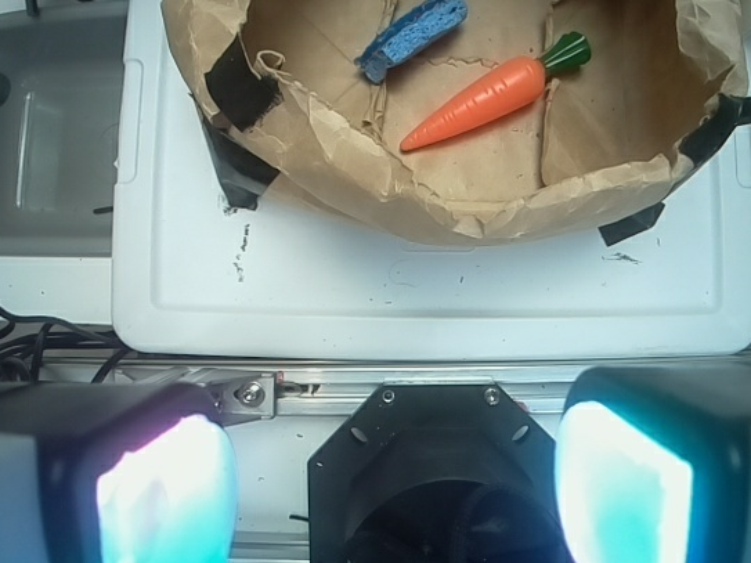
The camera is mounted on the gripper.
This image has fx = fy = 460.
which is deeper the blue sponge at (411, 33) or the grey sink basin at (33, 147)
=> The grey sink basin.
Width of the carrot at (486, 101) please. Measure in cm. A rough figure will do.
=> Approx. 3 cm.
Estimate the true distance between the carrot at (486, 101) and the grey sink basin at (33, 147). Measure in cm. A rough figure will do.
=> Approx. 33 cm.
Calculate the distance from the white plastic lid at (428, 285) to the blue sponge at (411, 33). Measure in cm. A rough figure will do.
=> Approx. 15 cm.
